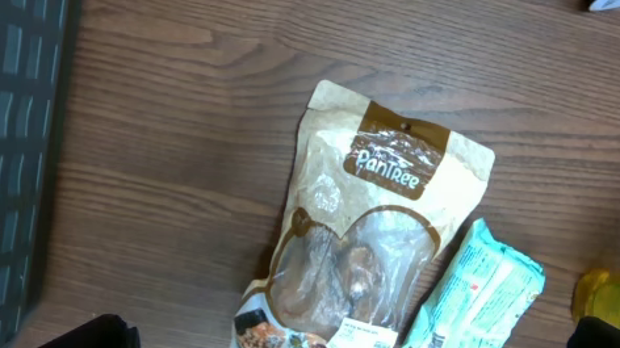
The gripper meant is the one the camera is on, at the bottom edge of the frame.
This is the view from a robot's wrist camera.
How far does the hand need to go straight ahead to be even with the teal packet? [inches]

7.8 in.

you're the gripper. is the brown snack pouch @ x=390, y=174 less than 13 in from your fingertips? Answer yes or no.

Yes.

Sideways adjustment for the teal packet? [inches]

4.7 in to the right.

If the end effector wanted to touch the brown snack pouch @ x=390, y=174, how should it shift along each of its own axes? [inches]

1.6 in to the right, 2.5 in down and 9.4 in forward.

